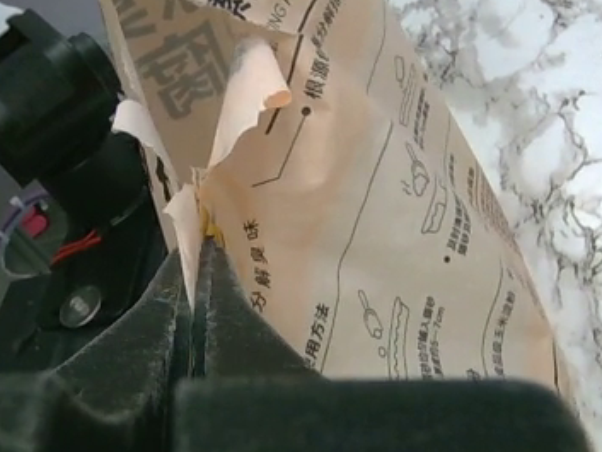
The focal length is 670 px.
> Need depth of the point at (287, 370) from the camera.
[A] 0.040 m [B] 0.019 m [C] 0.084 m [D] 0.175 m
[C]
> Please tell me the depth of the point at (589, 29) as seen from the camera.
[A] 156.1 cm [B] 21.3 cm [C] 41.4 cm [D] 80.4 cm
[C]
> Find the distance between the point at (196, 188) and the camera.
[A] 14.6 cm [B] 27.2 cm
[A]
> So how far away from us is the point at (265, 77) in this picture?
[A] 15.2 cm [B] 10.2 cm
[A]
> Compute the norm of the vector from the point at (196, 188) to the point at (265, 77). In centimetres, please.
3.0 cm
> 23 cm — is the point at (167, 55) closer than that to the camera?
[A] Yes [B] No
[A]
